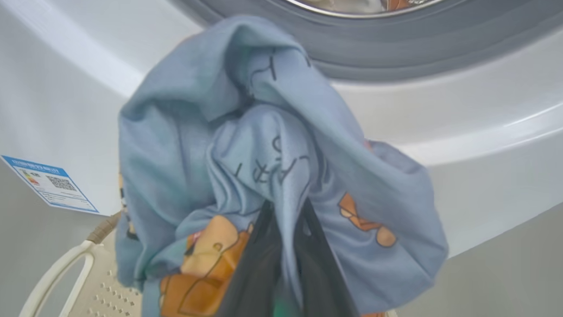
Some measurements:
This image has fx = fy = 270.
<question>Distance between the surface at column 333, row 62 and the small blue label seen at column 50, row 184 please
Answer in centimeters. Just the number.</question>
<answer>35.7</answer>
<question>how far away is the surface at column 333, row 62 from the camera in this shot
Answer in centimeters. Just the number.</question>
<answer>19.7</answer>
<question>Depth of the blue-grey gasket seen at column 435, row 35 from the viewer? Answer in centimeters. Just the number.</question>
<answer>19.8</answer>
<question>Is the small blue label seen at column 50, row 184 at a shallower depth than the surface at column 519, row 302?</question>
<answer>Yes.</answer>
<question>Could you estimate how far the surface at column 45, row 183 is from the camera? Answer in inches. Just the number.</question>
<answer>12.8</answer>
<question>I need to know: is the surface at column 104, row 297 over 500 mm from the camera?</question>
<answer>No.</answer>
